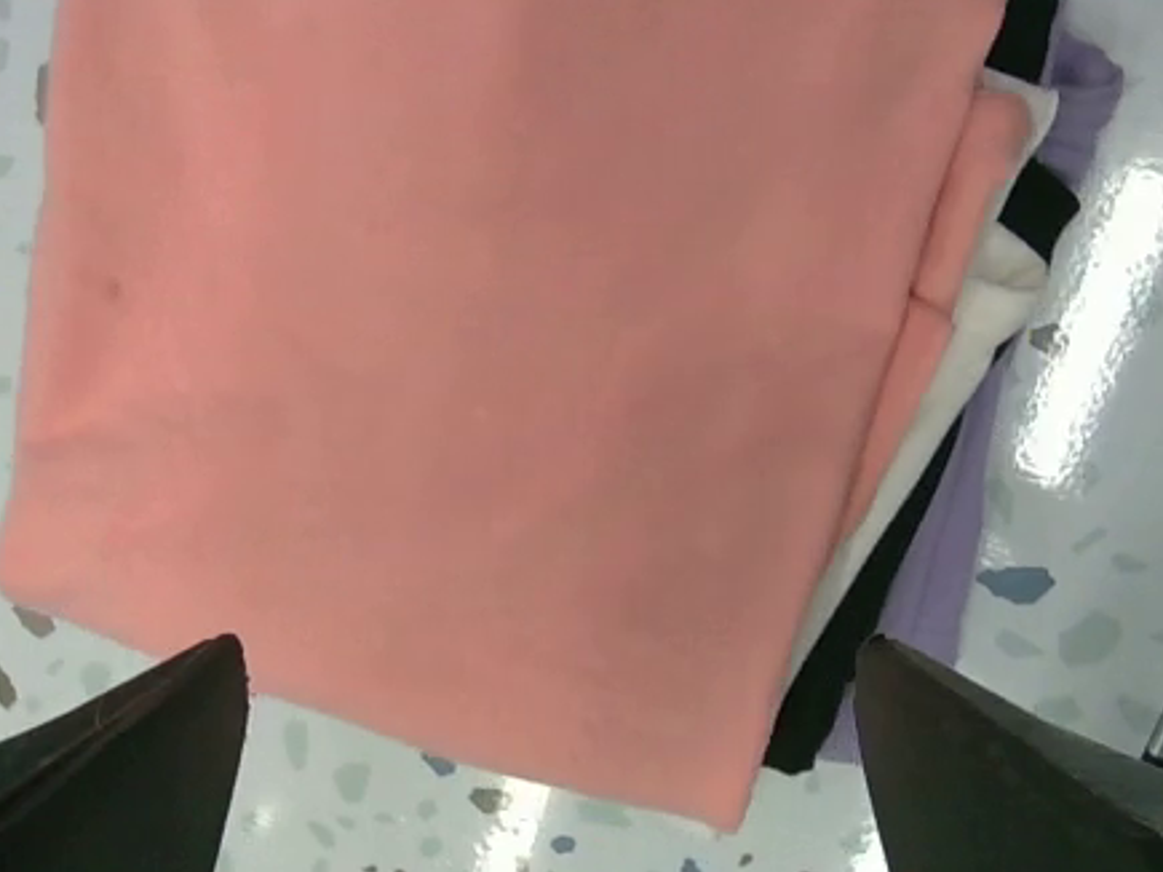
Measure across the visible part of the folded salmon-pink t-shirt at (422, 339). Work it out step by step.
True size ≈ 25.0 cm
Endpoints: (31, 309), (935, 379)
Apparent size = √((935 − 31)² + (379 − 309)²) = 907 px
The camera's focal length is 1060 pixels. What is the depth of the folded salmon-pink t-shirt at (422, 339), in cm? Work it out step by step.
Depth = focal length × true size / apparent size = 1060 × 25.0 / 907 = 29.2 cm
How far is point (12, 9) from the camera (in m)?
0.362
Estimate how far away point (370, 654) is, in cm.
30.6
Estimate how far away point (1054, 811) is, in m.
0.090
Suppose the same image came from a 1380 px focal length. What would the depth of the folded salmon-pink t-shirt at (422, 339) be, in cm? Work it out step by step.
Depth = focal length × true size / apparent size = 1380 × 25.0 / 907 = 38.0 cm
